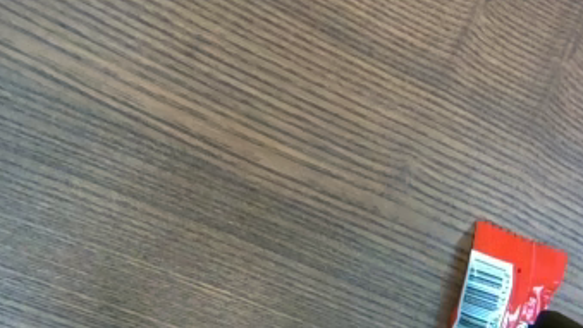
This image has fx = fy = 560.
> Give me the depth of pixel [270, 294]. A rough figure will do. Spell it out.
seventeen centimetres
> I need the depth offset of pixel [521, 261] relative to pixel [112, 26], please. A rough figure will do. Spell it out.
three centimetres
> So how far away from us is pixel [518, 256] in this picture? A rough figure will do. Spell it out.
nineteen centimetres
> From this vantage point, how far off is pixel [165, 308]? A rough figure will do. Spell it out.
seventeen centimetres
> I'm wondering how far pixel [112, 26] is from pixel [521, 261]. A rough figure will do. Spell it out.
fifteen centimetres
